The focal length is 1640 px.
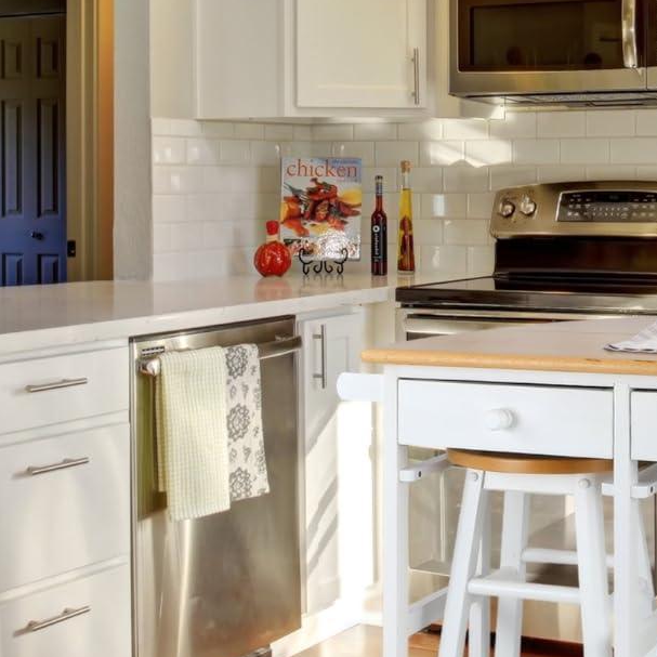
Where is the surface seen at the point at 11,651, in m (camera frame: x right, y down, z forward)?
(-0.57, 0.58, 3.01)

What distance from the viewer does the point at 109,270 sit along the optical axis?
5740mm

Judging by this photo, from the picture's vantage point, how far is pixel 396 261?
472 cm

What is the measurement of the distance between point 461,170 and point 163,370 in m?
1.66

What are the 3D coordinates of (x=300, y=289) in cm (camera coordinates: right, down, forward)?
(-7, -9, 398)

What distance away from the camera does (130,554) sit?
331 cm

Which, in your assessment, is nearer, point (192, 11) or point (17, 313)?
point (17, 313)

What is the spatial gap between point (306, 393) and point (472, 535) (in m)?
1.37

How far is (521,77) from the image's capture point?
4.21 metres

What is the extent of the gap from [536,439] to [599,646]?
31 cm

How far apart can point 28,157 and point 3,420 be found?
15.0 feet

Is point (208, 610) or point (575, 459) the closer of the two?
point (575, 459)

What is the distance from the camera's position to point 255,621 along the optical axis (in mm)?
3699

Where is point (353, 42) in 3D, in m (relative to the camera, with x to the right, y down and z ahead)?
(0.07, -0.75, 4.31)

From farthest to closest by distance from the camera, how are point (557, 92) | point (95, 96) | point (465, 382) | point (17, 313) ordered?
point (95, 96) > point (557, 92) > point (17, 313) > point (465, 382)

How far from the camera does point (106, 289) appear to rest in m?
4.06

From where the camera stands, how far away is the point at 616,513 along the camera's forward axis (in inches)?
86.4

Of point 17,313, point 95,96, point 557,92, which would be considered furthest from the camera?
point 95,96

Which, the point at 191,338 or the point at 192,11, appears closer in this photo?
the point at 191,338

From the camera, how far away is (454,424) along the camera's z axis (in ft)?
7.86

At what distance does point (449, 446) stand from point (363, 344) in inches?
65.6

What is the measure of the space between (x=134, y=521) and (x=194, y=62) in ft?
5.01

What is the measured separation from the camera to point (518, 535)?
2780mm
